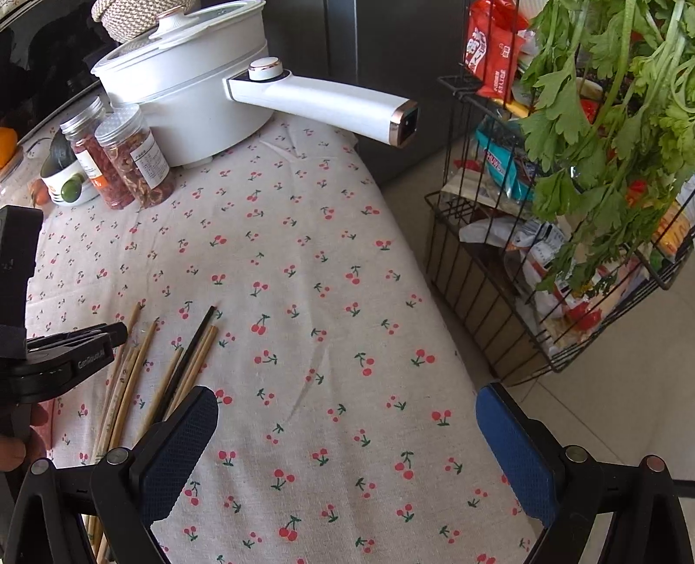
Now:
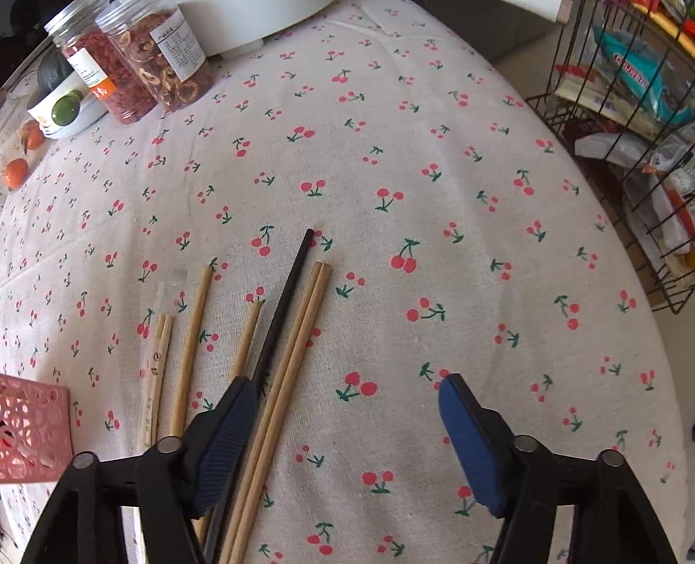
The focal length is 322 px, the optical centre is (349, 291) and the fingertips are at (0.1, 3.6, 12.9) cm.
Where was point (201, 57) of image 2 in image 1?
[165, 170]
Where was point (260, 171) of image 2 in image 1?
[191, 265]
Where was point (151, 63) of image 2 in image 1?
[131, 173]
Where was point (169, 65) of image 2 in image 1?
[143, 177]
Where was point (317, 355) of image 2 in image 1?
[203, 378]
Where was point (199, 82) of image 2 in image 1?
[164, 189]
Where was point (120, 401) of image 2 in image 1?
[91, 398]
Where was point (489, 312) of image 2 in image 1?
[305, 361]
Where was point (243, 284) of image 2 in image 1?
[171, 335]
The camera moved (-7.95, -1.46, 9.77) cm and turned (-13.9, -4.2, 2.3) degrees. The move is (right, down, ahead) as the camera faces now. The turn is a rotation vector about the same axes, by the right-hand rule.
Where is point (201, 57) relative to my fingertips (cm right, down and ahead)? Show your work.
In image 1: (165, 170)
Lens distortion: too large to triangulate
Depth by eye ~ 19.2 cm
Right of the camera ~ -12.3 cm
Down from the camera ~ -19.5 cm
Offset = (right, down, depth) - fingertips = (-12.3, -19.5, 19.2) - (0.1, 3.6, 12.9) = (-12.4, -23.1, 6.3) cm
Between the fingers? no
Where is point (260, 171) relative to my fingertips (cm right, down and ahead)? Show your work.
In image 1: (191, 265)
Lens distortion: too large to triangulate
Depth by eye ~ 18.1 cm
Right of the camera ~ -5.4 cm
Down from the camera ~ -7.3 cm
Offset = (right, down, depth) - fingertips = (-5.4, -7.3, 18.1) - (0.1, 3.6, 12.9) = (-5.5, -10.9, 5.2) cm
Between the fingers? no
